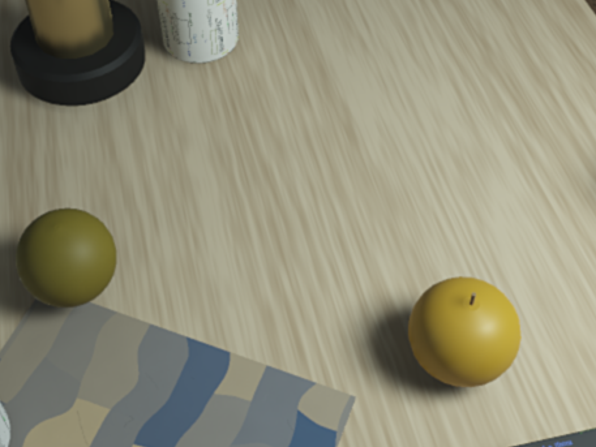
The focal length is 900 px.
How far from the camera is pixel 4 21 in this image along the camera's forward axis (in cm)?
80.6

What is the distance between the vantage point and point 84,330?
60.5 centimetres

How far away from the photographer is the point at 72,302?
0.586 meters

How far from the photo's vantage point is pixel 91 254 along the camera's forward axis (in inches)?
22.68

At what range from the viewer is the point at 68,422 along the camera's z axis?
22.18 inches

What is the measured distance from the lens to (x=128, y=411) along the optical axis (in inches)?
22.39

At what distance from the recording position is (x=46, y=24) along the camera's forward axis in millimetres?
697

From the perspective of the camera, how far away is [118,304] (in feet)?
2.030

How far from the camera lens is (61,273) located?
1.865ft
